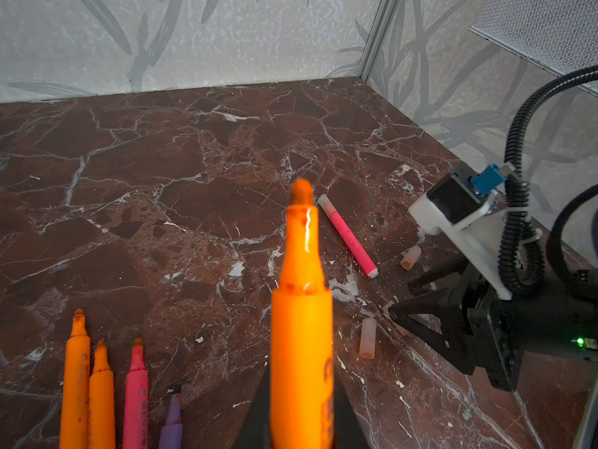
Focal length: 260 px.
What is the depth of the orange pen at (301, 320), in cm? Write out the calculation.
Actual size ≈ 1.5 cm
Opposite edges: (271, 320), (333, 320)
Apparent size = 333 - 271 = 62 px
Distance = focal length × actual size / apparent size = 260 × 1.5 / 62 = 6.3 cm
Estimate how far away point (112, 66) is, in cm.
43.3
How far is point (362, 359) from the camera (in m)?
0.27
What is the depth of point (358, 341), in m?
0.28
